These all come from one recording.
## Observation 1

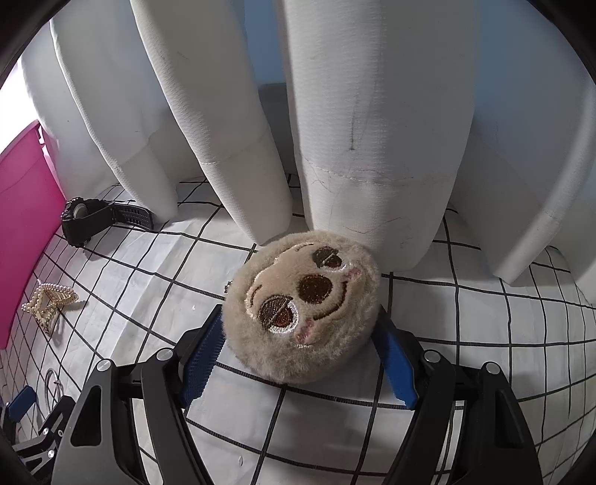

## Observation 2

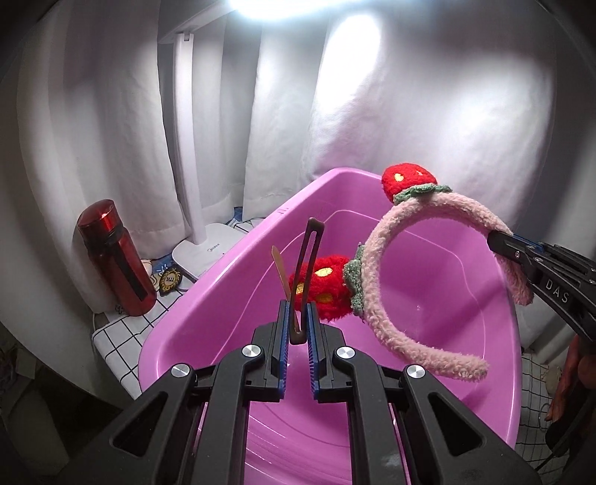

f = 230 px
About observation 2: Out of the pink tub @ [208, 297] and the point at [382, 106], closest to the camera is the pink tub @ [208, 297].
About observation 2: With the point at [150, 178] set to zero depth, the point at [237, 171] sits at 18.9 cm.
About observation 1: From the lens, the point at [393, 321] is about 11.9 cm away.
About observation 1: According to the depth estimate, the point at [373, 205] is 9.5 cm from the camera.
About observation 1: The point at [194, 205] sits 19.3 cm from the camera.
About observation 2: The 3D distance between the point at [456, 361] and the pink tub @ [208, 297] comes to 17.5 cm.
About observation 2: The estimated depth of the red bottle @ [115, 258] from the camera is 23.6 cm.
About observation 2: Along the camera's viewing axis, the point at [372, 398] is 5.4 cm out.
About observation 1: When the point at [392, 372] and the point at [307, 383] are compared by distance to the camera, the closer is the point at [392, 372].
